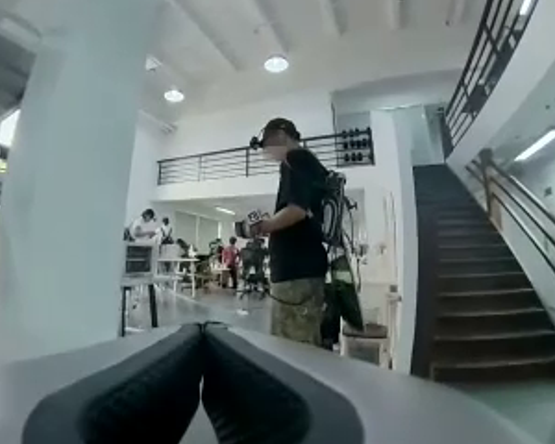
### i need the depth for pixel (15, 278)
Roughly 0.398 m.

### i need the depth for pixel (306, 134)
Roughly 6.629 m.

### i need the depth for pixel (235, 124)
Roughly 6.932 m.

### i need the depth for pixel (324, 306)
Roughly 1.493 m.

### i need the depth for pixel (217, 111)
Roughly 7.068 m.

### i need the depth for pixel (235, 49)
Roughly 6.016 m.

